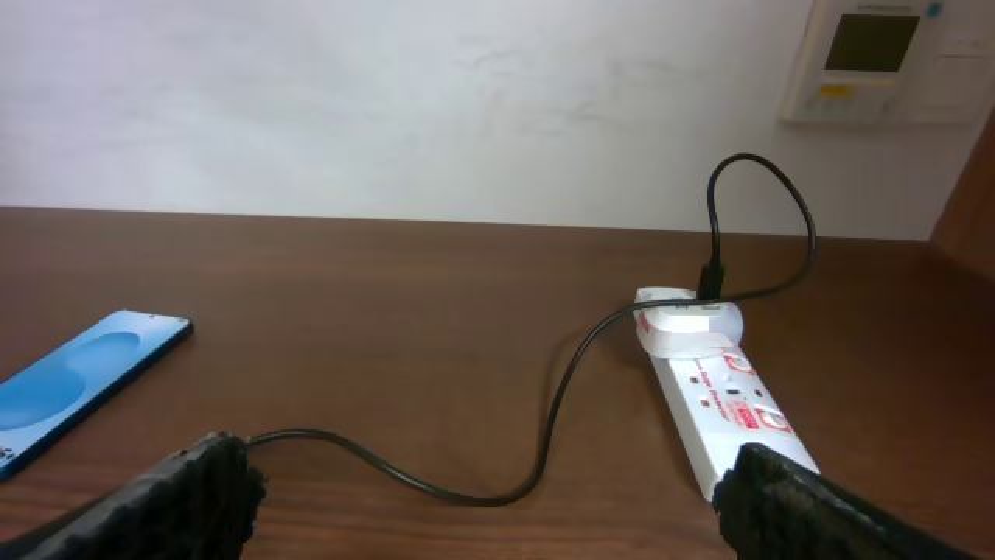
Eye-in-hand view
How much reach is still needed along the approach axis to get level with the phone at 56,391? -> Approx. 0.20 m
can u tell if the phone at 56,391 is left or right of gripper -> Left
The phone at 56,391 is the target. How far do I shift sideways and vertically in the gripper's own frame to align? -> Left 0.29 m, down 0.13 m
